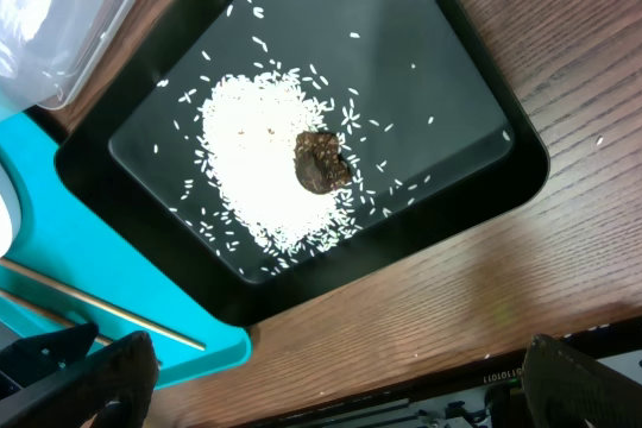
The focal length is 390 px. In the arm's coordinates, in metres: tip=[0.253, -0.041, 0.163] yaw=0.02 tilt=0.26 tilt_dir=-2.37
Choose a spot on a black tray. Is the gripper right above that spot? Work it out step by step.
Black tray: pixel (496, 177)
Where the gripper would land: (393, 112)
Error right in the picture ≈ 0.065 m
Error up in the picture ≈ -0.033 m
Picture right, in the arm's axes = (cos(yaw), sin(yaw)) = (cos(0.02), sin(0.02)) = (1.000, 0.020)
Picture up, in the arm's axes = (-sin(yaw), cos(yaw)) = (-0.020, 1.000)
Move = error right · picture right + error up · picture up = 0.065 · (1.000, 0.020) + (-0.033) · (-0.020, 1.000) = (0.066, -0.032) m
Target = tip + move = (0.253, -0.041) + (0.066, -0.032) = (0.319, -0.073) m
Distance to move = √(0.066² + (-0.032)²) = 0.073 m
Lined up (within 0.02 m)? 0.073 ≥ 0.02, so no
